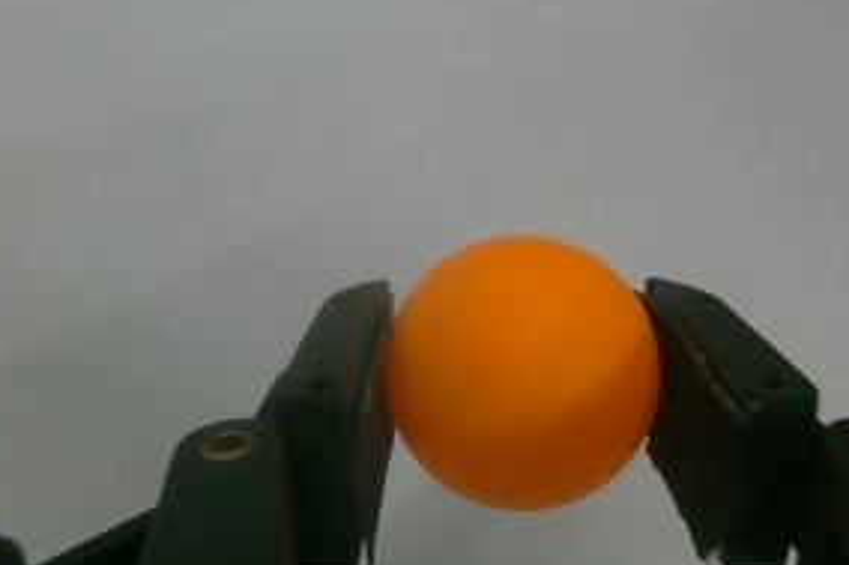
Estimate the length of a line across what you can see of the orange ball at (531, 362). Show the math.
True size ≈ 3.3 cm
Endpoints: (426, 468), (616, 278)
Apparent size = √((616 − 426)² + (468 − 278)²) = 269 px
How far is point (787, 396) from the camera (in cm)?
6.7
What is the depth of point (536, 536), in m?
0.18
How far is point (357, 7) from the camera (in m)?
0.27
